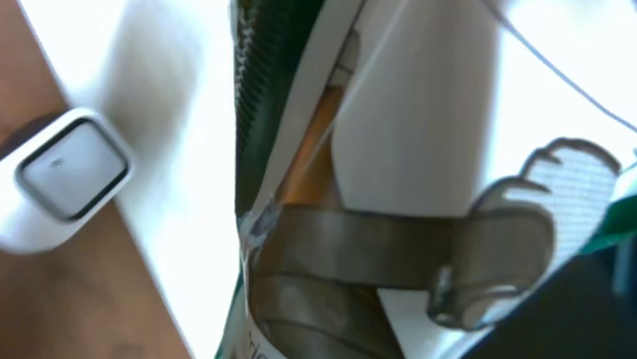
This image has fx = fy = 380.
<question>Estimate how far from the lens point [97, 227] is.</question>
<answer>44.5 centimeters</answer>
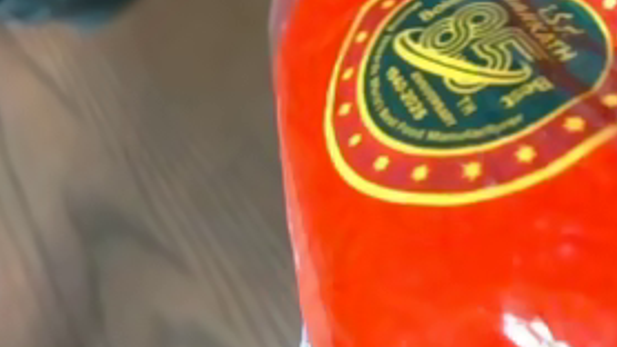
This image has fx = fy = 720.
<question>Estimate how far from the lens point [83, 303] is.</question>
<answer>44.5 centimeters</answer>
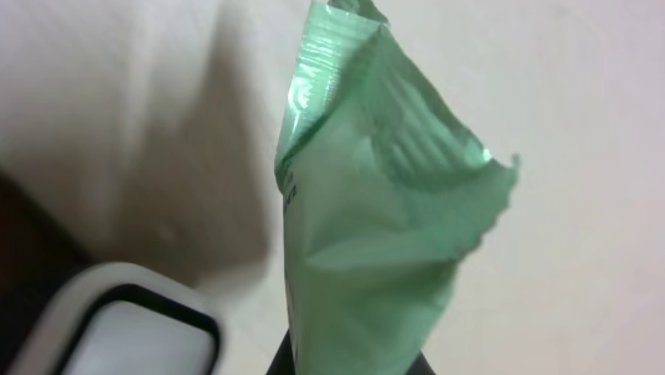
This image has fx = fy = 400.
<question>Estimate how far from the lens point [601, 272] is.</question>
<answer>19.5 centimeters</answer>
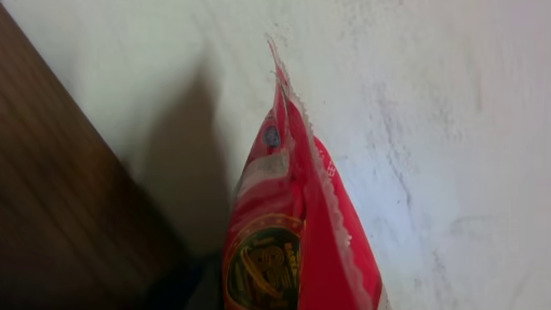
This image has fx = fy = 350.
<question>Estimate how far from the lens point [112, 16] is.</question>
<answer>16.0 centimeters</answer>
